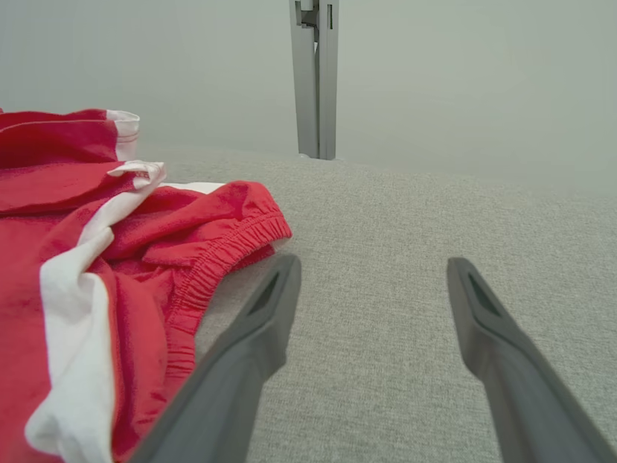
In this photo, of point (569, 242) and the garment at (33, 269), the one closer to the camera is the garment at (33, 269).
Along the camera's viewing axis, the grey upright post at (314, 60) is 64.7 cm out.
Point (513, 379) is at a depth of 6.4 cm.
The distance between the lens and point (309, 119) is 70.7 cm.
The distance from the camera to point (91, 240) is 21.8 cm.
